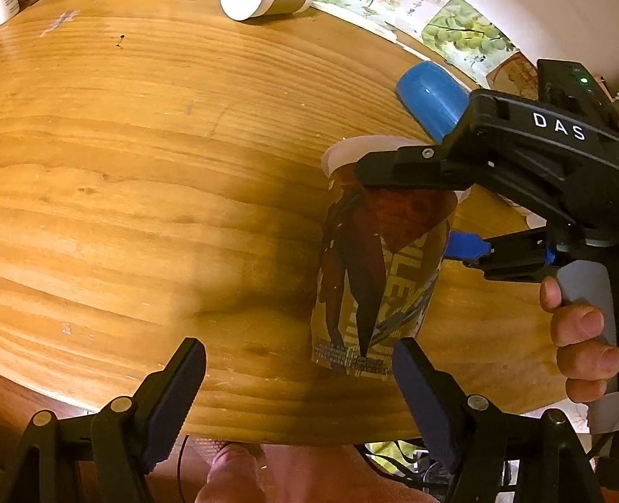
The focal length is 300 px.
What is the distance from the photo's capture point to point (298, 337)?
17.7 centimetres

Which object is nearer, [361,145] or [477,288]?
[361,145]

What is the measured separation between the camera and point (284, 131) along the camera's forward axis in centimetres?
21.5

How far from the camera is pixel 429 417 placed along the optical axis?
7.7cm

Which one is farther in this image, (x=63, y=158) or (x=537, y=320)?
(x=537, y=320)

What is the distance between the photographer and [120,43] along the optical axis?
18.6 cm

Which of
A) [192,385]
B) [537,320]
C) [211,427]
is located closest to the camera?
[192,385]

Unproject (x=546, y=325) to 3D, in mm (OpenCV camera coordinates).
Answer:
(310, 91, 295)

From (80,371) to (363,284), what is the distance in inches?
6.35

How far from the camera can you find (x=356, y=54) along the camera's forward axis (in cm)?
28.7

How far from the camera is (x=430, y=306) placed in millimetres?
222

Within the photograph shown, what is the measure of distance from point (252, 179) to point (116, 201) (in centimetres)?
9.1

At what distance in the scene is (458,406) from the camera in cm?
7.2

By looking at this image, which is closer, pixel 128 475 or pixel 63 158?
pixel 128 475

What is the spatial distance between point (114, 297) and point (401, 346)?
0.492 ft

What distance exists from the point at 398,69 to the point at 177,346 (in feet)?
1.19

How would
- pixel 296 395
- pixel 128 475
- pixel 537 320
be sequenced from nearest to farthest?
pixel 128 475, pixel 296 395, pixel 537 320

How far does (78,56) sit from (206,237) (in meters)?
0.22

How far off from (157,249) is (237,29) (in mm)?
235

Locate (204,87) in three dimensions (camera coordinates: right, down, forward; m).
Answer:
(-0.081, -0.130, 0.202)

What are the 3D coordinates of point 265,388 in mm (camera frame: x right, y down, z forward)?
(-25, 79, 161)

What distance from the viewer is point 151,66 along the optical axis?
191mm

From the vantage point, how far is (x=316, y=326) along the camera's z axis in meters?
0.15
